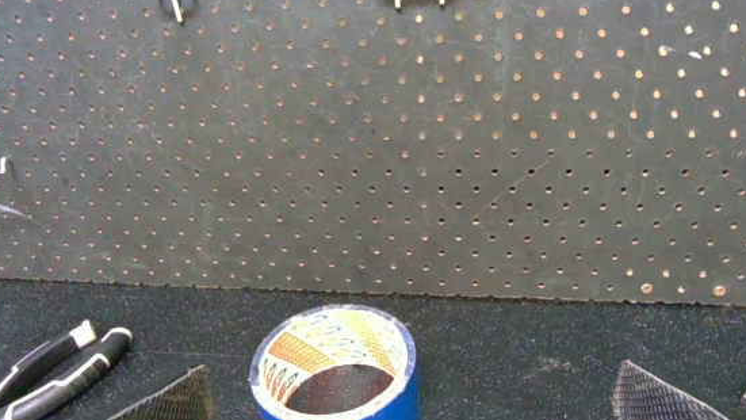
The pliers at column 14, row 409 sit 31 cm from the gripper's fingertips.
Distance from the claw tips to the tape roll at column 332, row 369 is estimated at 22 cm.
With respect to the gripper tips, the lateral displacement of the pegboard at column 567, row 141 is 10 cm to the right.
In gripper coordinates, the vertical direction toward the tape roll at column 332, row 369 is down.
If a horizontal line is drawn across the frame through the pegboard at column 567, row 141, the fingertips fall below it.
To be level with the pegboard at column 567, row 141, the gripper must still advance 23 cm.
